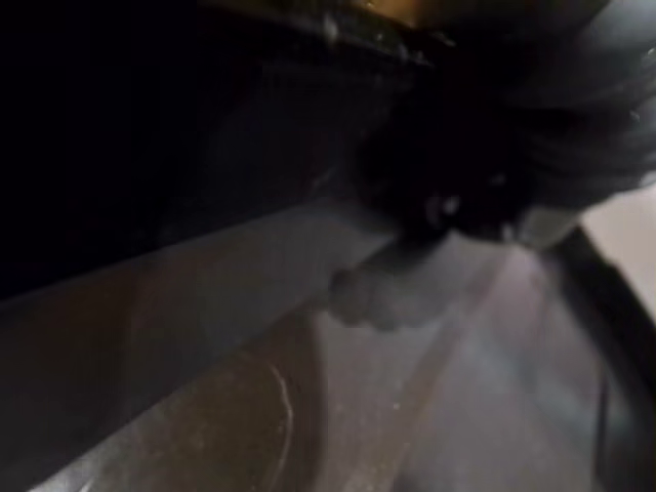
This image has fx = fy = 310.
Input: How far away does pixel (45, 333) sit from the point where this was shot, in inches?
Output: About 1.7 inches from the camera.
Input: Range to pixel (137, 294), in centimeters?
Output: Approximately 5.1 centimeters.
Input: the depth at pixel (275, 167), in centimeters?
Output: Close to 6.6 centimeters.
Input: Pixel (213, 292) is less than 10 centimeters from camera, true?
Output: yes
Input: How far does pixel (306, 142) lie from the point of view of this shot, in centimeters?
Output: That's 6.7 centimeters.
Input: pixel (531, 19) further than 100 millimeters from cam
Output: no
